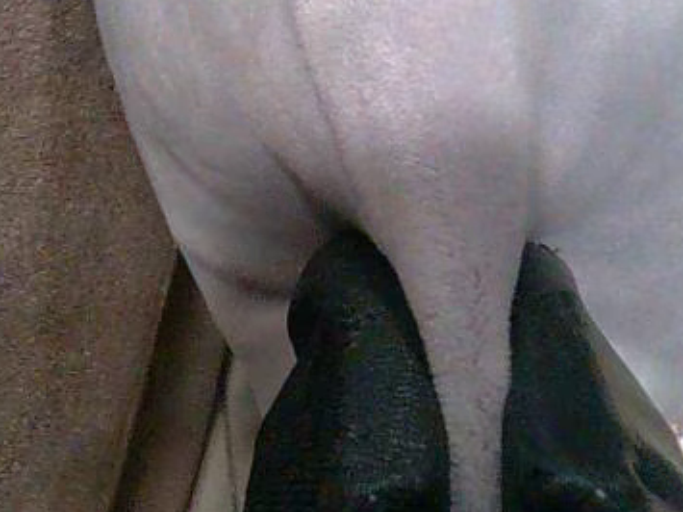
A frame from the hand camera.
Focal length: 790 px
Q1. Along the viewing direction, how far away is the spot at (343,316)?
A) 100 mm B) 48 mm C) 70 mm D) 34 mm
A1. C)

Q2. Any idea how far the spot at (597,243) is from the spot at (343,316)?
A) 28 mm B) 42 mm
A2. B)

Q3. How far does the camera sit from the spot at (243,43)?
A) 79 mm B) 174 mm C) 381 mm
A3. A)

